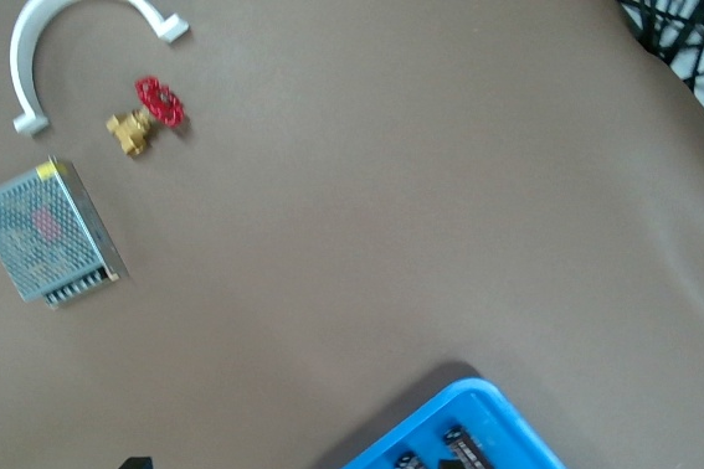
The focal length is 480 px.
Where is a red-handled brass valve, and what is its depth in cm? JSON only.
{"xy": [163, 108], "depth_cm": 45.5}
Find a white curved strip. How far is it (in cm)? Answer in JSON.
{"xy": [27, 96], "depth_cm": 47.4}
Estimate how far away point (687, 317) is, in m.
0.518
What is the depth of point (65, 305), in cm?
53.3
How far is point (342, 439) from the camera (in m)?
0.554
